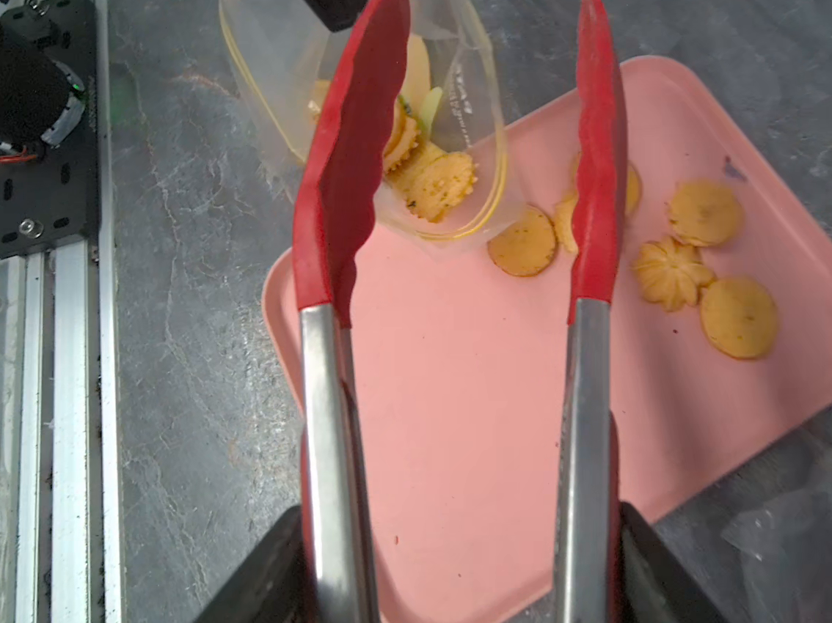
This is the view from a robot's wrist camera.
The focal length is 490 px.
Query: Is the plain round cookie @ column 739, row 321 to your left, gripper-wise?
[A] No
[B] Yes
Result: [A] No
Query: how far is the hand from the salmon-pink plastic tray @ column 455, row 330 at the finger tips
[A] 12.6 cm
[B] 19.6 cm
Result: [B] 19.6 cm
